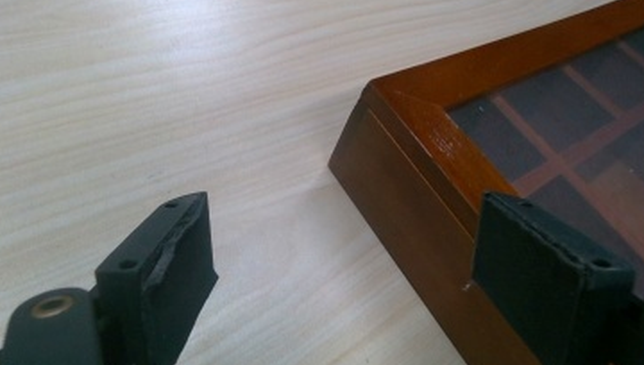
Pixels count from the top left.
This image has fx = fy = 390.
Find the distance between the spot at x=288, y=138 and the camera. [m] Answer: 0.209 meters
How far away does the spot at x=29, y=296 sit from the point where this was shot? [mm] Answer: 137 millimeters
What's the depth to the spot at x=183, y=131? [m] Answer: 0.194 meters
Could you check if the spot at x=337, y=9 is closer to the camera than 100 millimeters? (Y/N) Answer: N
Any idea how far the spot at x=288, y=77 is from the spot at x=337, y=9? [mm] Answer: 85 millimeters
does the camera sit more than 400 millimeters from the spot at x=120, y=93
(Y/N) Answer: N
